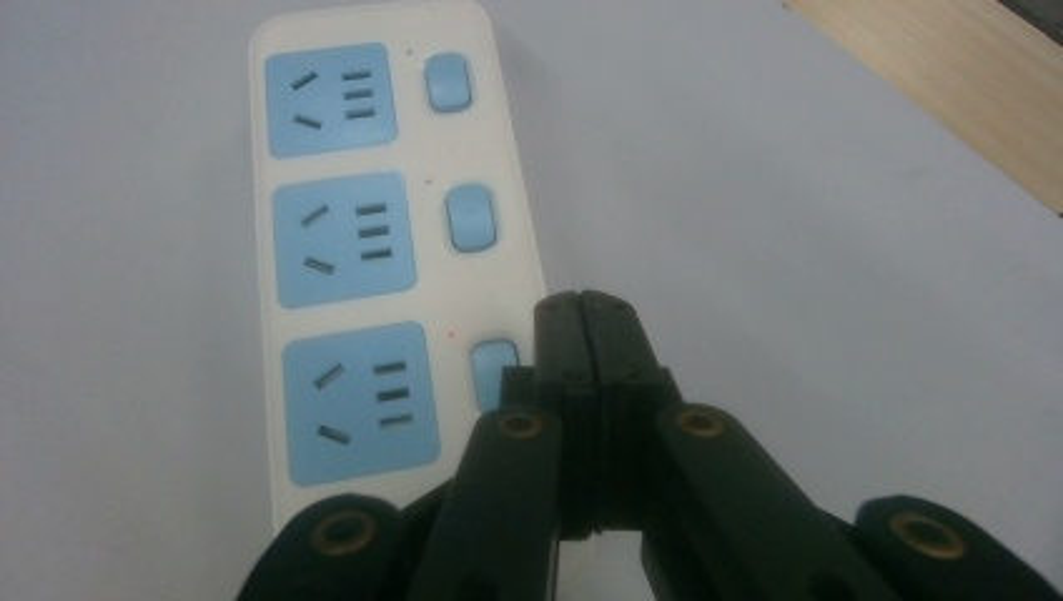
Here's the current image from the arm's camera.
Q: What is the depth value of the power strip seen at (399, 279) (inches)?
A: 5.4 in
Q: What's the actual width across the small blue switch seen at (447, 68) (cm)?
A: 1.1 cm
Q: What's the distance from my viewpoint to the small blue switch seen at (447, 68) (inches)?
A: 6.0 in
